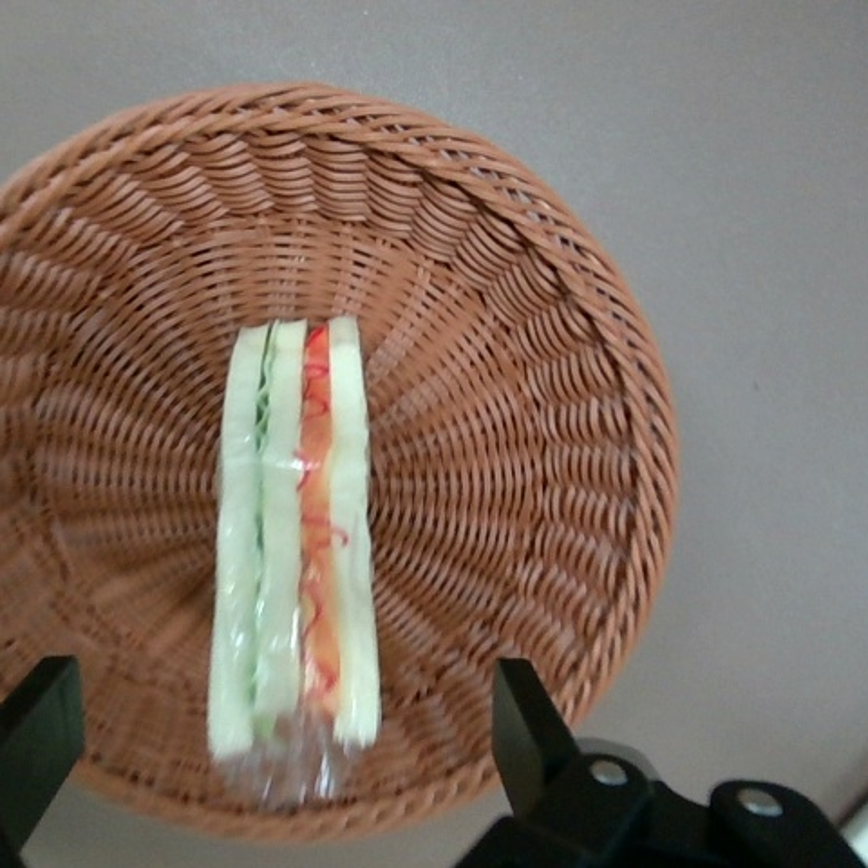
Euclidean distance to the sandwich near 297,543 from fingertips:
0.063 metres.
